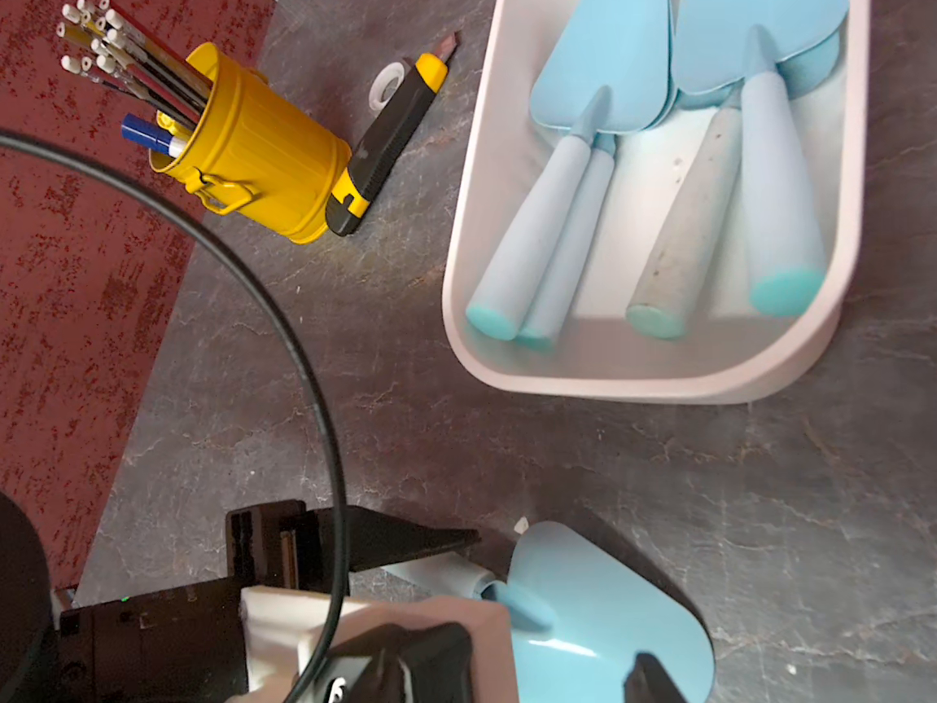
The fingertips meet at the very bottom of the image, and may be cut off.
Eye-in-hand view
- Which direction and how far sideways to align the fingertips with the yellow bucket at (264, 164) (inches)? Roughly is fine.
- Left: 7in
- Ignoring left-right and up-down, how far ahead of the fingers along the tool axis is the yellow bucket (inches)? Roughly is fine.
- 14in
